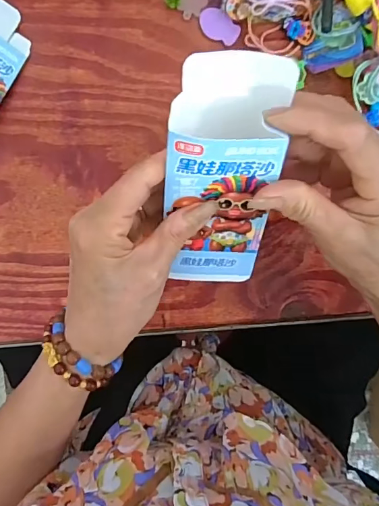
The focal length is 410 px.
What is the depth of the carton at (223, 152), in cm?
25.1
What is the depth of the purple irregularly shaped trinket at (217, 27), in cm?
34.4
